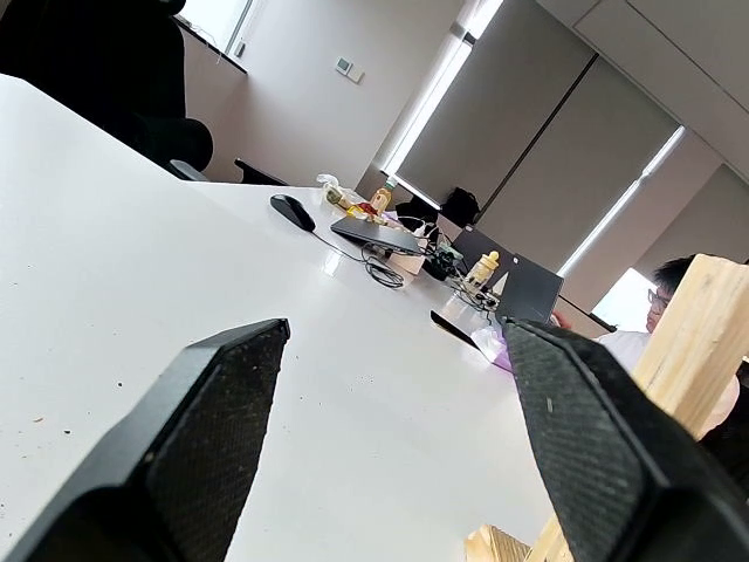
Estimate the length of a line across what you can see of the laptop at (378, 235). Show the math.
Physical size ≈ 23.6 cm
Edges: (333, 223), (419, 247)
Apparent size = sqrt((419 - 333)^2 + (247 - 223)^2) = 89 px
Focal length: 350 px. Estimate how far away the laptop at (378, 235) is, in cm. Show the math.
Distance from the camera = focal length * physical size / apparent size = 350 * 23.6 / 89 = 92.8 cm
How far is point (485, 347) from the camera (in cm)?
74.0
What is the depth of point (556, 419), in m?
0.07
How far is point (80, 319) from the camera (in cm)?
21.7
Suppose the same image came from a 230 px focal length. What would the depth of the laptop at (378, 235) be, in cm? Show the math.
Distance from the camera = focal length * physical size / apparent size = 230 * 23.6 / 89 = 61.0 cm
